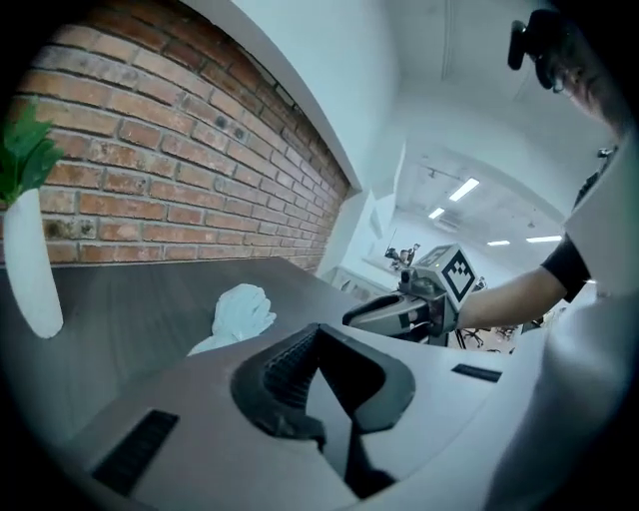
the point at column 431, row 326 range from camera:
6.5 in
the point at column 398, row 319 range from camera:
6.5 in
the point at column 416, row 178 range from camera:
117.5 in
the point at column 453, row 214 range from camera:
144.0 in
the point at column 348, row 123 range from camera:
25.0 in
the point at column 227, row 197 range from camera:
17.7 in
